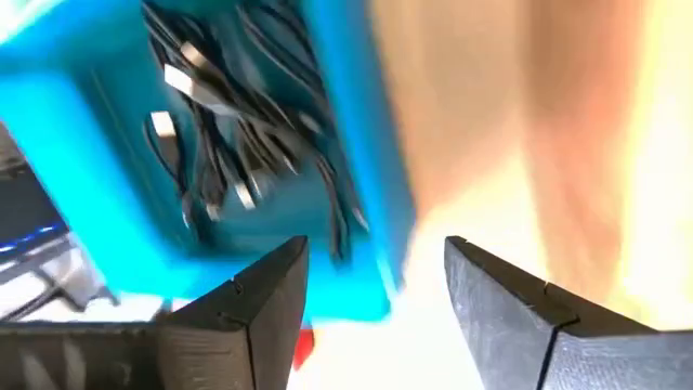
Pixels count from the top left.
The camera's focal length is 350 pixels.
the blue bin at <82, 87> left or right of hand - left
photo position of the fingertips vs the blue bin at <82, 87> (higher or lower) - lower
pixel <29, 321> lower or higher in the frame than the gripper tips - lower
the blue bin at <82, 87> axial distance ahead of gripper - 7 inches
